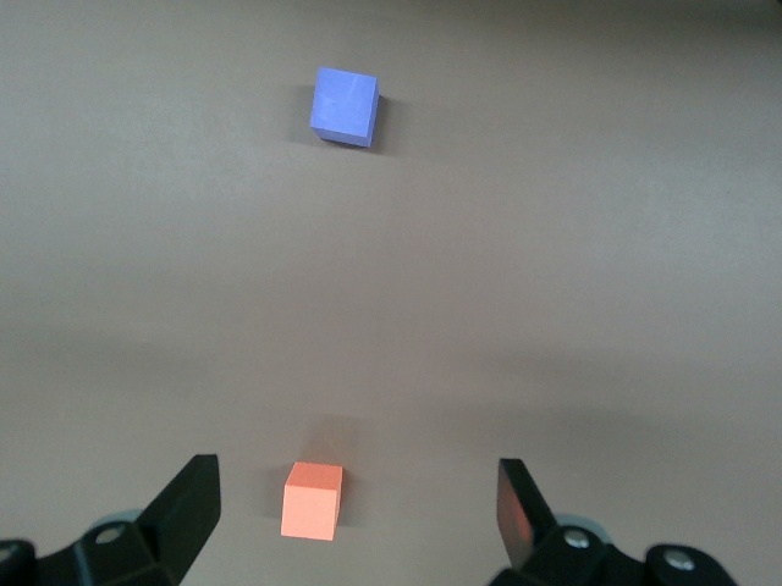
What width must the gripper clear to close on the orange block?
around 64 mm

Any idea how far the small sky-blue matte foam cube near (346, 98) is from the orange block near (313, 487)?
around 427 mm

